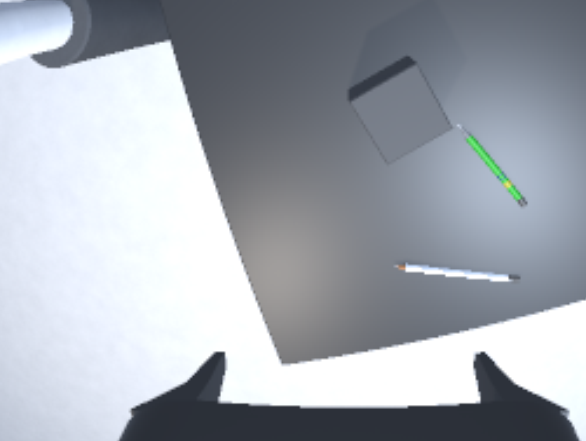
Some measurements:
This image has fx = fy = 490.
[request] How far does the pencil at (460, 273) lie from the point of view of this shot? Answer in a sentence.
[reply] From the viewpoint of this photo, the pencil at (460, 273) is 49.7 centimeters away.
[request] Please give distance of the block at (399, 109) from the spot at pixel (69, 273). Answer in a sentence.
[reply] The vector from the block at (399, 109) to the spot at pixel (69, 273) has a length of 124.1 centimeters.
[request] The spot at pixel (514, 245) — depth? Answer in a sentence.
[reply] The spot at pixel (514, 245) has a depth from the camera of 48.5 centimeters.
[request] Give me the depth of the block at (399, 109). Answer in a sentence.
[reply] From the lens, the block at (399, 109) is about 37.8 centimeters away.
[request] camera to the pen at (495, 170) distance pls
Answer in a sentence.
[reply] Relative to the camera, the pen at (495, 170) sits at a depth of 44.5 centimeters.
[request] I need to know which is nearer the camera, the spot at pixel (69, 273) or the spot at pixel (488, 198). Answer in a sentence.
[reply] Of the spot at pixel (69, 273) and the spot at pixel (488, 198), nearest the camera position is the spot at pixel (488, 198).
